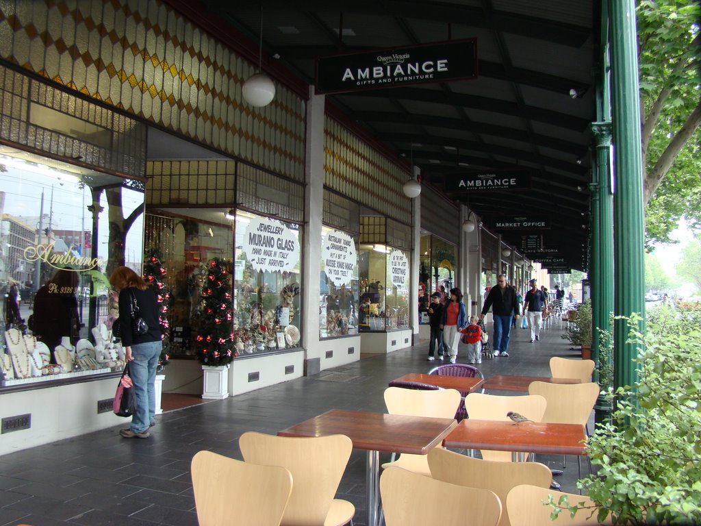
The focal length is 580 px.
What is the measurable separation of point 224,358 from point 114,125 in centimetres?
333

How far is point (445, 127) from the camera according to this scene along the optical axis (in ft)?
39.9

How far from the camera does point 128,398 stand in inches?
225

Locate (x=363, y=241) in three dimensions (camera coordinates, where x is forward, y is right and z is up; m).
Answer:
(14.05, 0.31, 0.52)

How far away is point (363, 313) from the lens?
14.1 metres

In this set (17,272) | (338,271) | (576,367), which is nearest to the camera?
(17,272)

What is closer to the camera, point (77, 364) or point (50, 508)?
point (50, 508)

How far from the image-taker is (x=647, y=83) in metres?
5.72

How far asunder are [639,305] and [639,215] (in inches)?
18.3

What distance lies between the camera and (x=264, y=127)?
9133 millimetres

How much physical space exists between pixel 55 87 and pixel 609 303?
634cm

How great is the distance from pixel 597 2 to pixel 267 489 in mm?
6400

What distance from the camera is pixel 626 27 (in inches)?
124

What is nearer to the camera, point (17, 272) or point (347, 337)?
point (17, 272)

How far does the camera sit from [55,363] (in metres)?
5.70

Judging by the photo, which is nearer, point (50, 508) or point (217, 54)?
point (50, 508)

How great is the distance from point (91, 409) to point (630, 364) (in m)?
5.19

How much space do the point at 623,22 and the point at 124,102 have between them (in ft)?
16.9

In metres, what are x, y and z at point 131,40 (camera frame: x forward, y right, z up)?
(6.49, -2.44, 2.48)

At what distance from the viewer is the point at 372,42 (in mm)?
8969

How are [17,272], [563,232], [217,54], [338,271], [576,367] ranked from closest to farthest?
[17,272]
[576,367]
[217,54]
[338,271]
[563,232]

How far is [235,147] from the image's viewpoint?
8.37 meters

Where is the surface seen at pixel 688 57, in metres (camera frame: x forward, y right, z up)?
(3.73, 2.16, 1.32)
